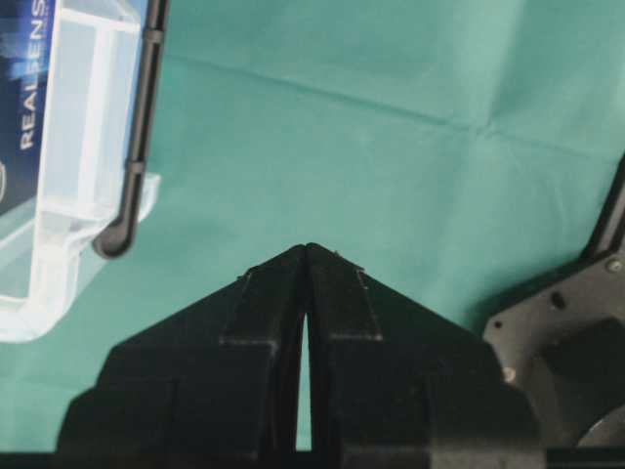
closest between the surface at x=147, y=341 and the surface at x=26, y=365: The surface at x=147, y=341
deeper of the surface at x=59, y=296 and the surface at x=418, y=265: The surface at x=418, y=265
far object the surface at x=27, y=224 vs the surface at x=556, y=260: The surface at x=556, y=260
